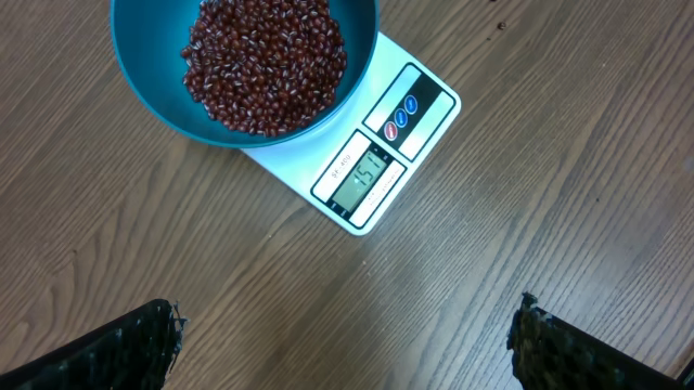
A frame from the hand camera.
Input: How much farther forward along the gripper's pointing direction is the blue bowl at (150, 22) than the fingertips?
Output: 20.3 cm.
Input: From fingertips to the display at (355, 187), what's the distance?
Output: 20.9 cm.
Input: Would moving the gripper 10 cm in its pointing direction leave it still before the scale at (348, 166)?
Output: Yes.
Input: the move, not forward, that aims the claw at the blue bowl?
Output: Left 13.9 cm / up 7.4 cm.
